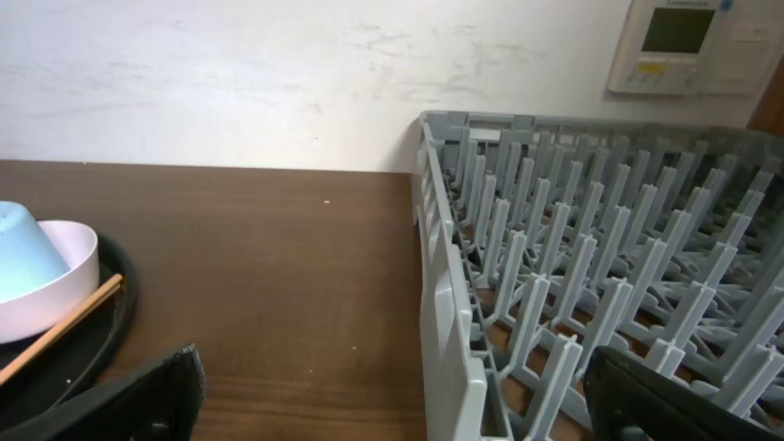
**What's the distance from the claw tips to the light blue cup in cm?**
Roughly 34.6 cm.

